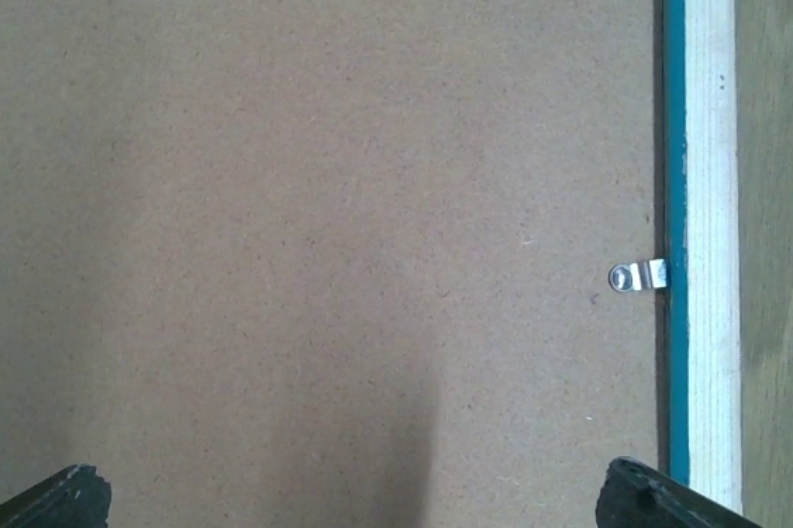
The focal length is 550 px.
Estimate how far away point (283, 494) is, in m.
0.152
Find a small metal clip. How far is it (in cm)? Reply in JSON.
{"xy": [630, 278], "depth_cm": 16.4}
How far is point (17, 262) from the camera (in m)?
0.152
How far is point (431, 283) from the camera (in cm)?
16.0
